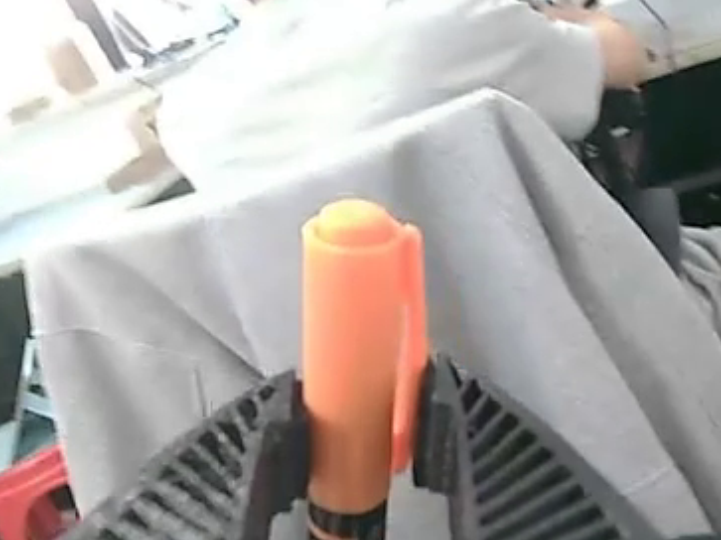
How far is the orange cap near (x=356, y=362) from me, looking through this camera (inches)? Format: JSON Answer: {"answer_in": 4.8}
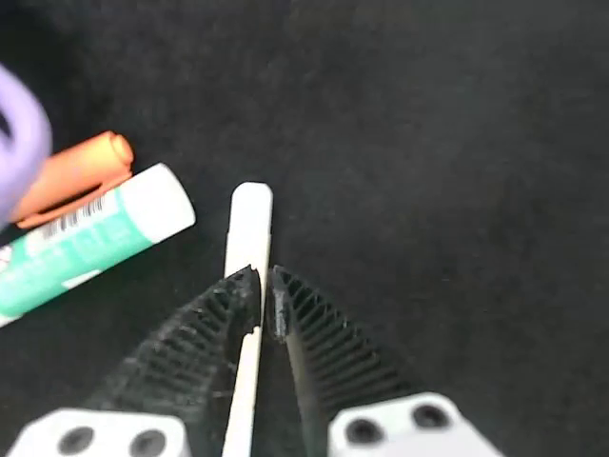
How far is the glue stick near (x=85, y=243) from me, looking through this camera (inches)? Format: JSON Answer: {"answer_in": 5.0}
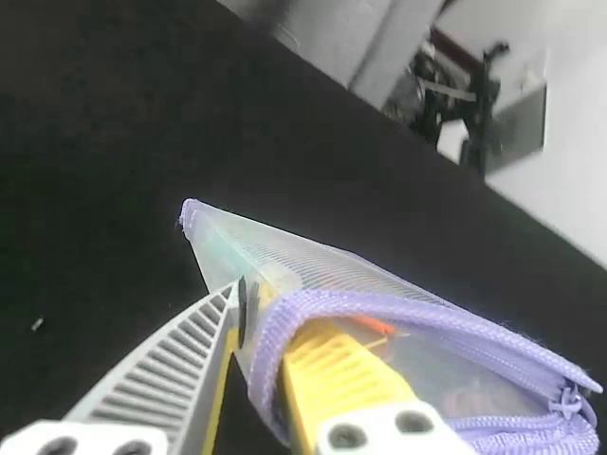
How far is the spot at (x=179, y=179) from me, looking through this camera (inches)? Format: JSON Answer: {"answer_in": 13.9}
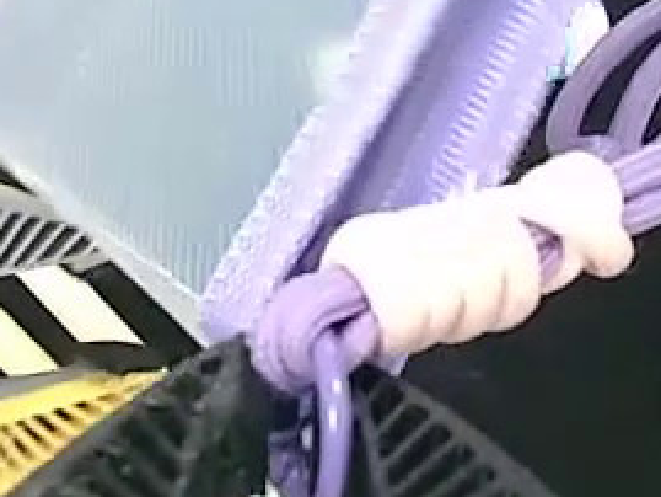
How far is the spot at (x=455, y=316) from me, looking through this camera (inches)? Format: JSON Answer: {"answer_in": 5.2}
